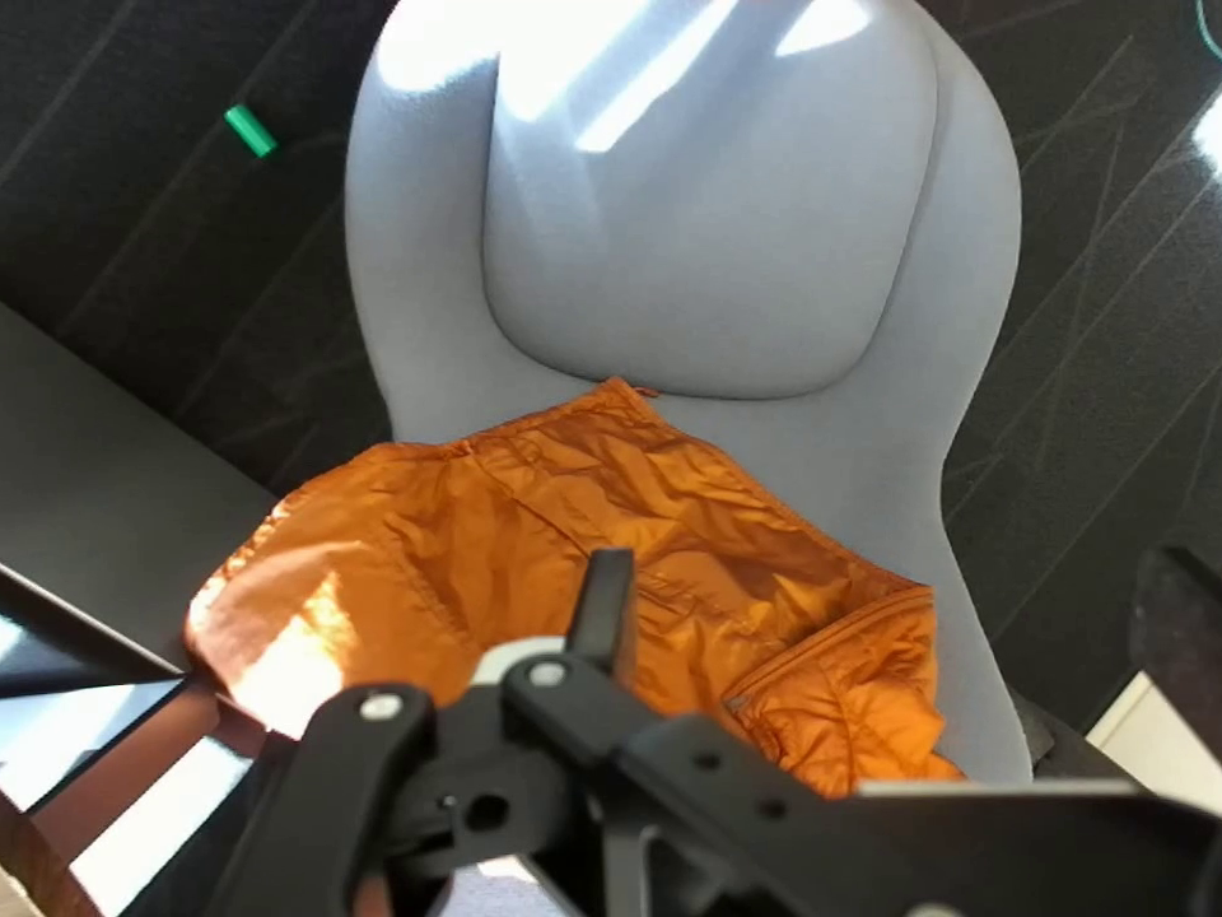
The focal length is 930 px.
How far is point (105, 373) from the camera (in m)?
1.224
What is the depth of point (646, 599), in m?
0.796
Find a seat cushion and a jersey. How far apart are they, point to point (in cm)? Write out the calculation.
Seat cushion: pixel (710, 242), depth ≈ 90.1 cm
Jersey: pixel (658, 511), depth ≈ 89.7 cm
Gap across the image ≈ 26.4 cm
Depth gap = 90.1 - 89.7 = 0.4 cm
Distance = sqrt(gap across the image^2 + depth gap^2) = sqrt(26.4^2 + 0.4^2) = 26.4 cm
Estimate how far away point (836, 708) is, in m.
0.709
